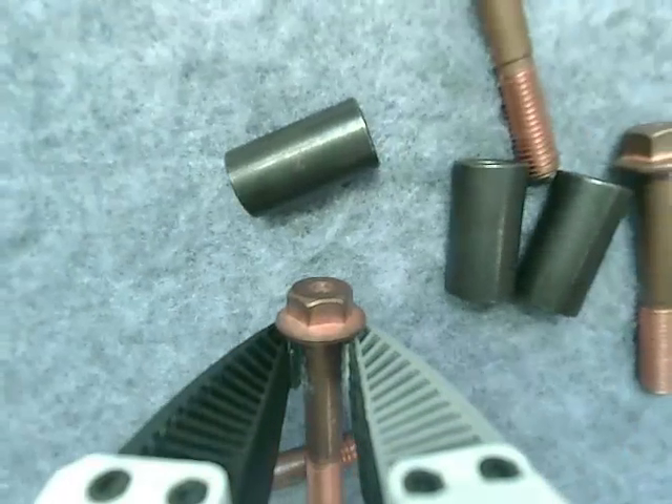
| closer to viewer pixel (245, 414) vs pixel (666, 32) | pixel (245, 414) |
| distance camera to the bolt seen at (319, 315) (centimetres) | 10.6 |
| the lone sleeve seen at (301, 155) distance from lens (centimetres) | 11.0 |
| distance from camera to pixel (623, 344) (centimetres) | 13.5 |
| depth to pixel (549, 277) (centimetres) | 11.7 |
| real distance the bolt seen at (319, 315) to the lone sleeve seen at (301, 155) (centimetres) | 3.7 |
